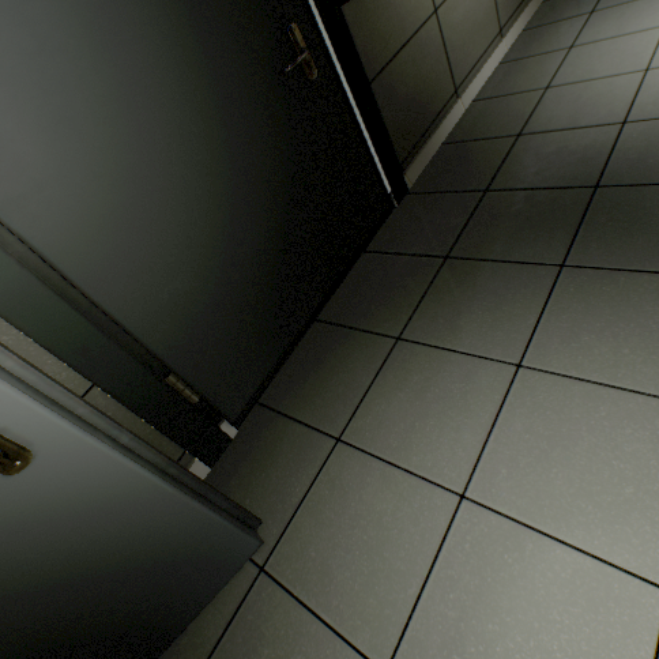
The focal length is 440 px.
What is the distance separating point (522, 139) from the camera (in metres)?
2.41

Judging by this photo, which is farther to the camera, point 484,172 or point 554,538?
point 484,172

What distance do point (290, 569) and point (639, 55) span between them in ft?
10.4

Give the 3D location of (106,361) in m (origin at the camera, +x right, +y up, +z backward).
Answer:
(-0.75, -0.10, -1.45)

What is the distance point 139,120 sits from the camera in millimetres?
1390

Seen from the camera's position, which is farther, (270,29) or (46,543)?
(270,29)

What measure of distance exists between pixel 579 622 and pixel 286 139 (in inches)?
73.7

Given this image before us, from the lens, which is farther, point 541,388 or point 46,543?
point 541,388

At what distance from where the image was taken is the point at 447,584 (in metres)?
1.23

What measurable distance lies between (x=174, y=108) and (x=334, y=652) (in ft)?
5.78

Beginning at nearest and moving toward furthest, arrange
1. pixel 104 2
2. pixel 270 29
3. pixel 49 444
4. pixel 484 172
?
pixel 49 444, pixel 104 2, pixel 270 29, pixel 484 172

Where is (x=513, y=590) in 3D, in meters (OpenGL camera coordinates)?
(0.47, -0.67, -1.16)

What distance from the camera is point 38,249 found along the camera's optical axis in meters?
1.25

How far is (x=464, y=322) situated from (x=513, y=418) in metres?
0.47

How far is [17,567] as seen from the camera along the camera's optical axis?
1023mm

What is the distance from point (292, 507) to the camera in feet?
5.21

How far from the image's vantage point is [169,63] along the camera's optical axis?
4.68 feet

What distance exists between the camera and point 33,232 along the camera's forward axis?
4.05 feet

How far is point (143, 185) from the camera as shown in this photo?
144 centimetres

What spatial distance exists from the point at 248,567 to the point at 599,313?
150 centimetres

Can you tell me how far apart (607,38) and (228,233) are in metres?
2.78

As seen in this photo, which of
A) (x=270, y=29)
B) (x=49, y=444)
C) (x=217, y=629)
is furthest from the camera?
(x=270, y=29)

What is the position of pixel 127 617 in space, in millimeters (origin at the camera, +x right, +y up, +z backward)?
(-582, -824, -1278)
